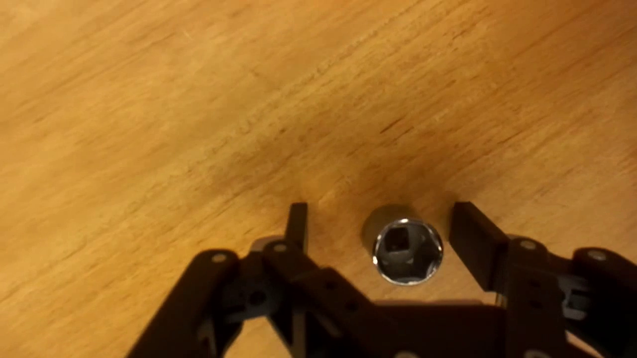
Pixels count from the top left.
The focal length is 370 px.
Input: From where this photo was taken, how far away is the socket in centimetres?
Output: About 14.6 cm from the camera.
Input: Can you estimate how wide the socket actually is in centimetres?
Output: Something like 3.4 cm.
